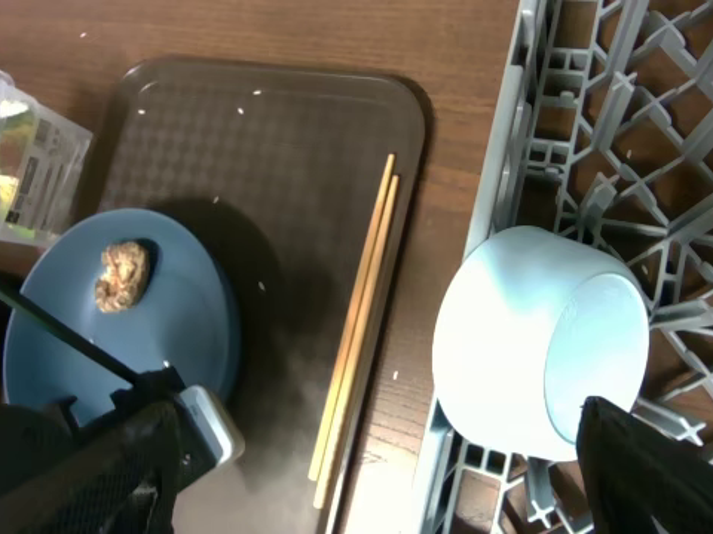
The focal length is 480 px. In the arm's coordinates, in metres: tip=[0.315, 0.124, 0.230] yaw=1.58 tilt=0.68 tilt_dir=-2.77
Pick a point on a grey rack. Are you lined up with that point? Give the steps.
Grey rack: at (551, 156)
Spot straight below the gripper: (462, 396)
Error right in the image ≈ 0.051 m
Error up in the image ≈ 0.152 m
Image right, in the arm's axes = (cos(yaw), sin(yaw)) = (cos(1.58), sin(1.58)) = (-0.009, 1.000)
Image up, in the arm's axes = (-sin(yaw), cos(yaw)) = (-1.000, -0.009)
Move = error right × image right + error up × image up = 0.051 × (-0.009, 1.000) + 0.152 × (-1.000, -0.009) = (-0.152, 0.050) m
Target = tip + move = (0.315, 0.124) + (-0.152, 0.050) = (0.163, 0.174) m
Length of the move = √((-0.152)² + 0.050²) = 0.160 m
Lined up (within 0.02 m)? 0.160 ≥ 0.02, so no
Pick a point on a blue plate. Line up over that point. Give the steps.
Blue plate: at (177, 331)
Spot straight below the gripper: (462, 396)
Error right in the image ≈ -0.234 m
Error up in the image ≈ 0.037 m
Image right, in the arm's axes = (cos(yaw), sin(yaw)) = (cos(1.58), sin(1.58)) = (-0.009, 1.000)
Image up, in the arm's axes = (-sin(yaw), cos(yaw)) = (-1.000, -0.009)
Move = error right × image right + error up × image up = -0.234 × (-0.009, 1.000) + 0.037 × (-1.000, -0.009) = (-0.035, -0.234) m
Target = tip + move = (0.315, 0.124) + (-0.035, -0.234) = (0.280, -0.110) m
Length of the move = √((-0.035)² + (-0.234)²) = 0.237 m
Lined up to begin with (within 0.02 m)? 0.237 ≥ 0.02, so no
